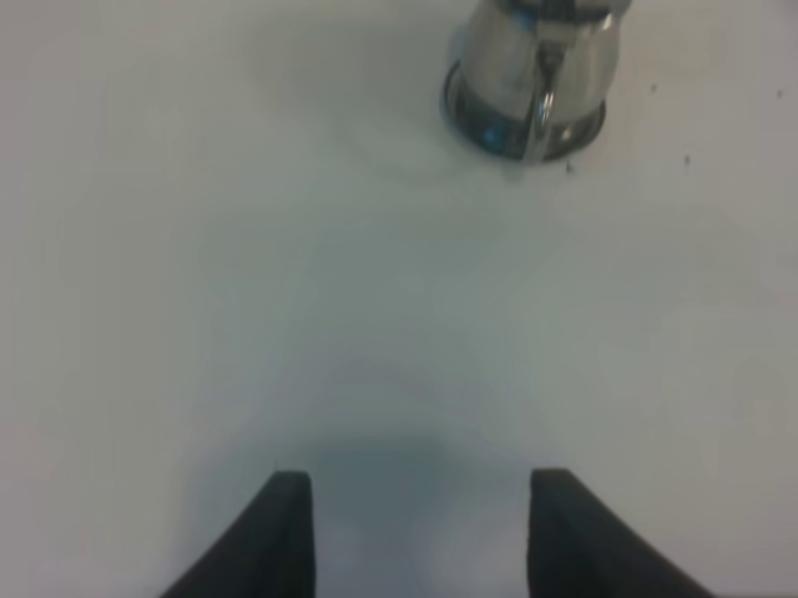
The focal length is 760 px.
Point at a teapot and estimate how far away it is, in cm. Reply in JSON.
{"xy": [534, 70], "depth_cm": 36.7}
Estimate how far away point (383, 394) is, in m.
0.36
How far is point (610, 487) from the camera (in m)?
0.34
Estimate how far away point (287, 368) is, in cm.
36.2
